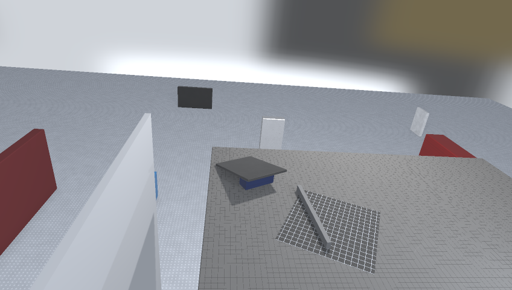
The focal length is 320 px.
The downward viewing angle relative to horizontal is 26°.
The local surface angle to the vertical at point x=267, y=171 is 76°.
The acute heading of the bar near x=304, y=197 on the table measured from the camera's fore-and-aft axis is 13°.
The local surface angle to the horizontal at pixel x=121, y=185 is 90°.
